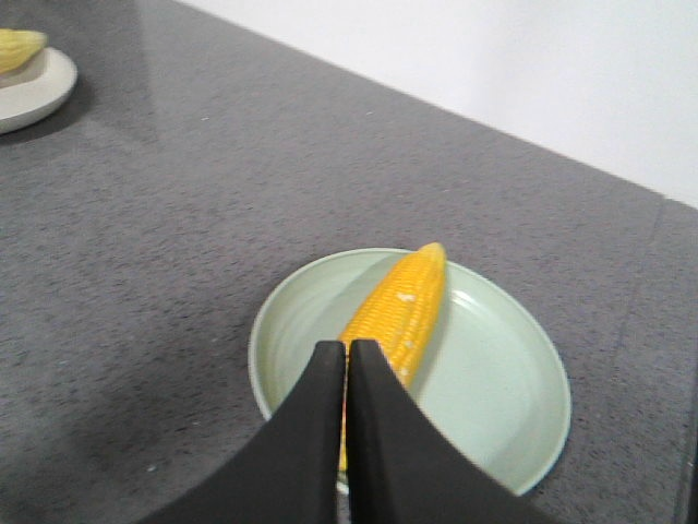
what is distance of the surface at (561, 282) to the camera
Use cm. 45.2 cm
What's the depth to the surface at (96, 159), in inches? 19.3 in
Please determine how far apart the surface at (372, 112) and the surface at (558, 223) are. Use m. 0.252 m
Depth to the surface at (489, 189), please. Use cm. 54.9 cm
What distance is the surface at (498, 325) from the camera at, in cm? 38.1 cm
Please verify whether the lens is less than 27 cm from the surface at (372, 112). no
